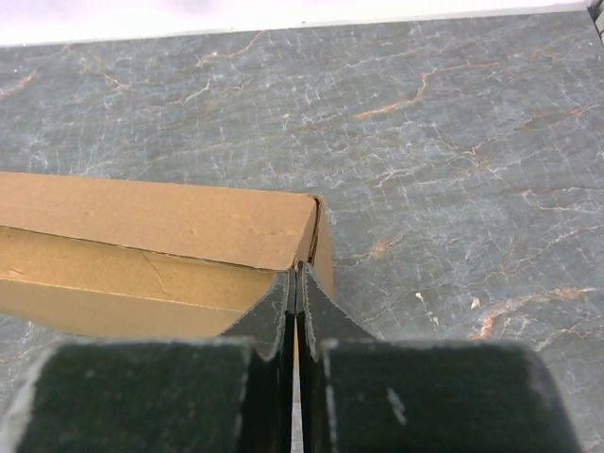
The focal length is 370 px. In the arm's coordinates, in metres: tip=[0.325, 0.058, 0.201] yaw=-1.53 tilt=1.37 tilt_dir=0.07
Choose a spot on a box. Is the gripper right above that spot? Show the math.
Box: at (106, 257)
Spot straight below the gripper: (326, 350)
Error right in the image ≈ -0.091 m
Error up in the image ≈ 0.016 m
Image right, in the arm's axes = (cos(yaw), sin(yaw)) = (cos(-1.53), sin(-1.53)) = (0.041, -0.999)
Image up, in the arm's axes = (-sin(yaw), cos(yaw)) = (0.999, 0.041)
Move = error right * image right + error up * image up = -0.091 * (0.041, -0.999) + 0.016 * (0.999, 0.041) = (0.012, 0.092) m
New position = tip + move = (0.325, 0.058) + (0.012, 0.092) = (0.337, 0.150) m
Distance to move = sqrt(0.012^2 + 0.092^2) = 0.093 m
Lined up (within 0.02 m)? 0.093 >= 0.02, so no
